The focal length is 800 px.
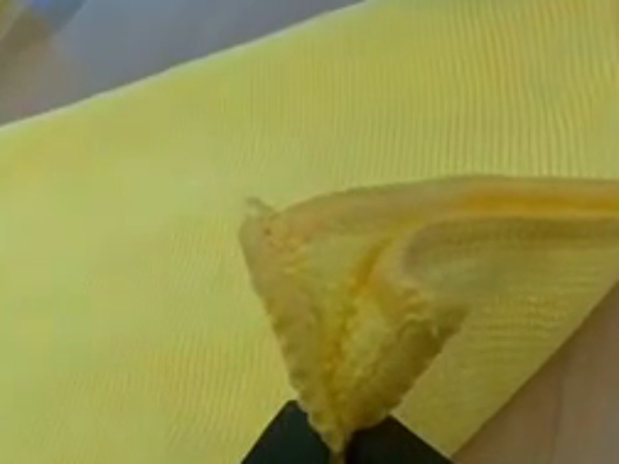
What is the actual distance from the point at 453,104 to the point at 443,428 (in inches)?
3.54

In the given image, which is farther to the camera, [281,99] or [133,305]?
[281,99]

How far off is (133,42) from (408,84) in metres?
0.155

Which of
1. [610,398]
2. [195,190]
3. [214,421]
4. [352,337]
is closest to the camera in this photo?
[352,337]

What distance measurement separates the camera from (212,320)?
0.179 metres

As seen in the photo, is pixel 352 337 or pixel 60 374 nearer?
pixel 352 337

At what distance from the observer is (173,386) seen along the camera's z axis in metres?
0.170

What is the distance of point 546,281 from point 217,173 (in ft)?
0.338

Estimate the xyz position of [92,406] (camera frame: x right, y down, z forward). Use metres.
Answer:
(-0.050, 0.040, 0.175)

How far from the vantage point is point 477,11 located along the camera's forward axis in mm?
215

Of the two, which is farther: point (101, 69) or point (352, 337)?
point (101, 69)

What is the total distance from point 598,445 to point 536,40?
106mm

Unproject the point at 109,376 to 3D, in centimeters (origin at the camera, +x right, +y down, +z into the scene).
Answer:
(-4.7, 3.4, 17.9)

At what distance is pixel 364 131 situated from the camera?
205 millimetres

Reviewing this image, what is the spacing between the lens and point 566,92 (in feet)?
0.607

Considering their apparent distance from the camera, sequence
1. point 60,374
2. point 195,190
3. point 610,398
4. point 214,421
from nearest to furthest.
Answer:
point 610,398
point 214,421
point 60,374
point 195,190

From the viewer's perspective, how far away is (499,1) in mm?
214

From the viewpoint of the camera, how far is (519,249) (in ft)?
0.460

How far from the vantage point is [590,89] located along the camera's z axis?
0.182 meters

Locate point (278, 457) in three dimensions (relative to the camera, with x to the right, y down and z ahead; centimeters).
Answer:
(-0.3, 2.4, 8.4)

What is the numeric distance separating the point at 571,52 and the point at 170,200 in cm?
10.6

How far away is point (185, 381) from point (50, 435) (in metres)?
0.035

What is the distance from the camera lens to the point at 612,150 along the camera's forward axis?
0.169 metres
